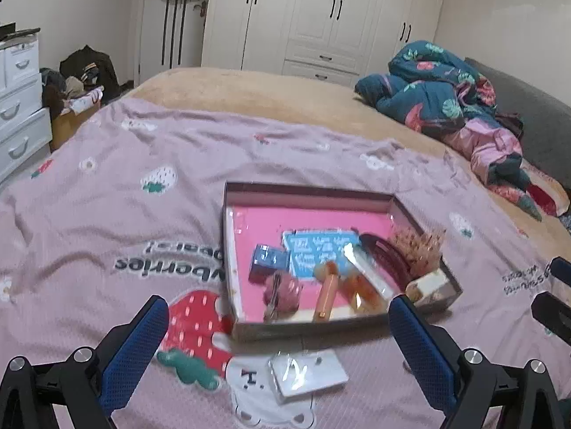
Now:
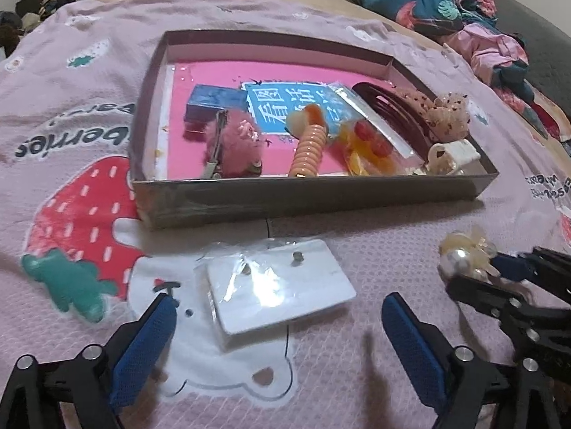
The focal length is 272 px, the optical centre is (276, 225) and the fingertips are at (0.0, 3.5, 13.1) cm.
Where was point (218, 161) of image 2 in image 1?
[275, 305]
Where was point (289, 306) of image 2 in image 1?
[314, 384]
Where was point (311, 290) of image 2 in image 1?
[325, 376]
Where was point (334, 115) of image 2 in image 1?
[345, 262]
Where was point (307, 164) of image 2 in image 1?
[325, 305]
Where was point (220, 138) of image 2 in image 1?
[277, 292]
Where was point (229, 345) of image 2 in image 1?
[283, 402]
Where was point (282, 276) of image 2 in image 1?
[311, 370]
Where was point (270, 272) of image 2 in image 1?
[305, 368]
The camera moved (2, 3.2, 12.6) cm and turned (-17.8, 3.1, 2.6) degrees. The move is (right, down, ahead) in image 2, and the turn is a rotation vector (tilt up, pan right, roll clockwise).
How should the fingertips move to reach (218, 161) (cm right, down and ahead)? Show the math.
Same point in image 1: (275, 305)
Lens distortion: too large to triangulate
Depth by eye ≈ 15.3 cm
Right of the camera ≈ -3.4 cm
Down from the camera ≈ -3.7 cm
Offset = (right, down, depth) - fingertips = (-3.4, -3.7, 15.3) - (0.0, 3.5, 13.1) = (-3.4, -7.2, 2.2) cm
Would closing now pinch that exact spot? no
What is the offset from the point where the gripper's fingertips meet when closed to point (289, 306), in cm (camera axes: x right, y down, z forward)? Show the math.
Same point in image 1: (314, 384)
Lens distortion: too large to triangulate
Depth by eye ≈ 11.6 cm
Right of the camera ≈ 0.6 cm
Down from the camera ≈ 3.6 cm
Offset = (right, down, depth) - fingertips = (0.6, 3.6, 11.6) - (0.0, 3.5, 13.1) = (0.6, 0.1, -1.5) cm
Would closing now pinch that exact spot? yes
